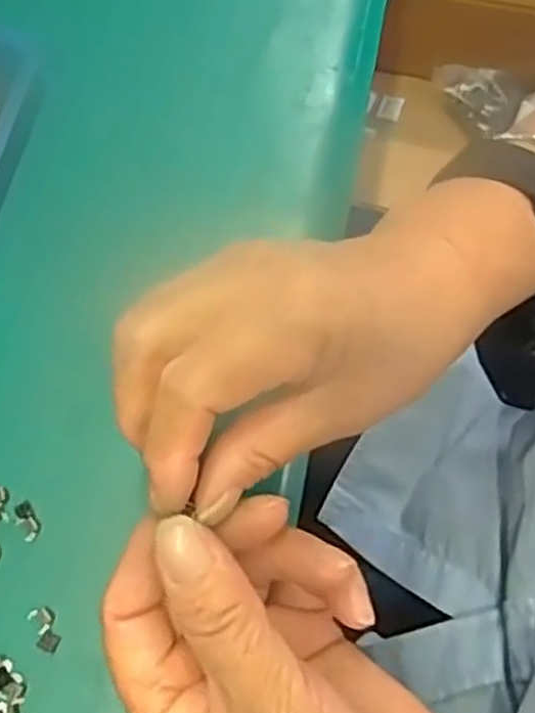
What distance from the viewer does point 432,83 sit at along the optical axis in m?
1.205

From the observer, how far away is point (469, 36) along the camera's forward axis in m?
1.138

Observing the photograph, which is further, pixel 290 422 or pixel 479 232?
pixel 479 232

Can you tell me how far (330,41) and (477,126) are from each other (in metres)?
0.881

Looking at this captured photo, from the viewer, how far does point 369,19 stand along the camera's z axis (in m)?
0.389

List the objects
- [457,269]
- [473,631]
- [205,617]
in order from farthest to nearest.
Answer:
[473,631]
[457,269]
[205,617]

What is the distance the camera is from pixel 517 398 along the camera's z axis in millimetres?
311

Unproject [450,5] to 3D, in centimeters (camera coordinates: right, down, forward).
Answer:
(26.6, -51.2, 109.1)

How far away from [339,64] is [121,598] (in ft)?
0.882

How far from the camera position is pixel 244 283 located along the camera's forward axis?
0.749ft

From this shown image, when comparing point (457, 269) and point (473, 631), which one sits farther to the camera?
point (473, 631)

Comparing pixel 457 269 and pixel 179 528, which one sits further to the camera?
pixel 457 269

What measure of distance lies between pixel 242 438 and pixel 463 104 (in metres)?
1.081

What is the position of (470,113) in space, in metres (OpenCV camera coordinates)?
(0.311, -0.379, 1.183)

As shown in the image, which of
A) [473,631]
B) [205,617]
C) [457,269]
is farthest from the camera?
[473,631]

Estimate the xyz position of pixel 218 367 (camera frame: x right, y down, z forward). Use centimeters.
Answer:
(-1.4, 0.2, 21.5)

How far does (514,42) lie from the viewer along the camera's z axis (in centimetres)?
112.4

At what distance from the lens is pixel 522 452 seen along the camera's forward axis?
1.214ft

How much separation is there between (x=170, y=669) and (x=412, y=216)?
0.543 feet

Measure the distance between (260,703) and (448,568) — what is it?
0.738 ft

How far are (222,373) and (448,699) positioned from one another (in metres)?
0.245

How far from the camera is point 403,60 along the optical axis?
3.982 ft

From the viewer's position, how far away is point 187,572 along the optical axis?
22.6cm
